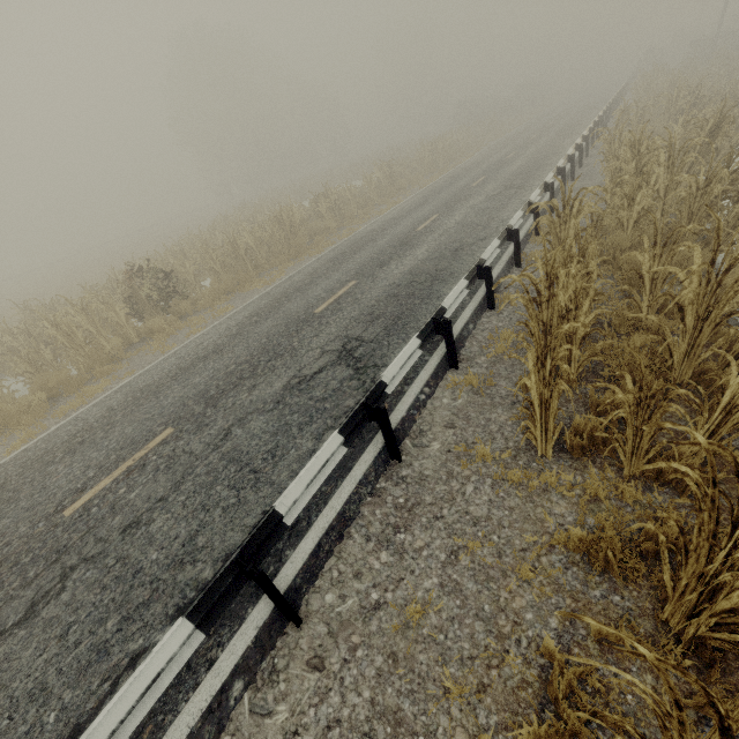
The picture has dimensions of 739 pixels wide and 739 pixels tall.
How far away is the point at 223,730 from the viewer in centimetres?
284

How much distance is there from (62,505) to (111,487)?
2.38 ft

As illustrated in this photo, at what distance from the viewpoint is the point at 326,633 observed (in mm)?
3229

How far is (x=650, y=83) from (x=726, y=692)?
100 feet

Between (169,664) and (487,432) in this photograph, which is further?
(487,432)

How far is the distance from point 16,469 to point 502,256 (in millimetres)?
10842

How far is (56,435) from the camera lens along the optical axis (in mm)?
7418

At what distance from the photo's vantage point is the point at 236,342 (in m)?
8.73

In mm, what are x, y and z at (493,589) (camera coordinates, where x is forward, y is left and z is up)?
(3182, -1069, -1894)

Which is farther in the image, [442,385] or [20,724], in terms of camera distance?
[442,385]

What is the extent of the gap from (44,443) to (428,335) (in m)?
7.73

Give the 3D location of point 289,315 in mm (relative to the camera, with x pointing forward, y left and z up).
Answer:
(9203, 1999, 1337)

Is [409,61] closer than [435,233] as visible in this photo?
No

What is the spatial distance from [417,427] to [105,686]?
13.0 feet

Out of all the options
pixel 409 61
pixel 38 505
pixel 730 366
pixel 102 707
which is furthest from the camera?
pixel 409 61

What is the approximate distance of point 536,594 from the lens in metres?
3.07

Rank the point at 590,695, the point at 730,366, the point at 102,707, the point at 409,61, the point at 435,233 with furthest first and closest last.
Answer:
the point at 409,61, the point at 435,233, the point at 730,366, the point at 102,707, the point at 590,695

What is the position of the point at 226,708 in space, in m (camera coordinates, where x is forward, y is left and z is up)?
(2.92, 1.13, -2.68)

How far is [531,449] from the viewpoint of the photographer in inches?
168

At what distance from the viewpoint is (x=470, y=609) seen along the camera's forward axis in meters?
3.11

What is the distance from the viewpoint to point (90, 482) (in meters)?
5.61

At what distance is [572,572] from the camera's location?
313 centimetres
